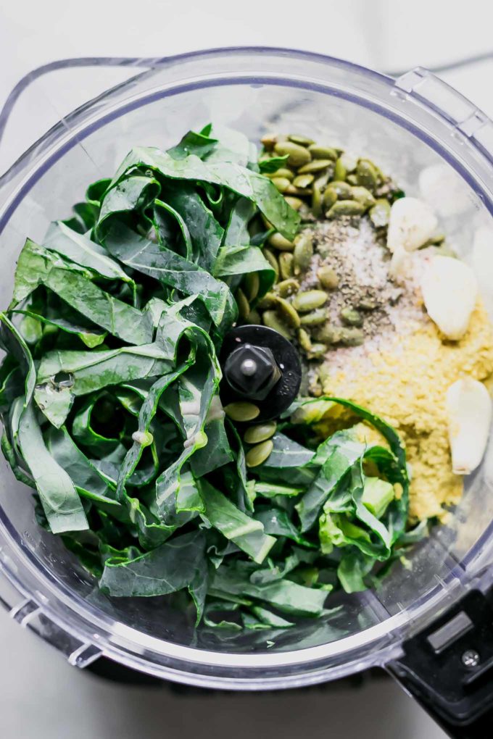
* **required jaw opening for the garlic clove at [449, 294]:** 1.9 cm
* **the garlic clove at [449, 294] distance to camera:** 36.9 cm
* **the garlic clove at [449, 294] estimated length:** 2.9 cm
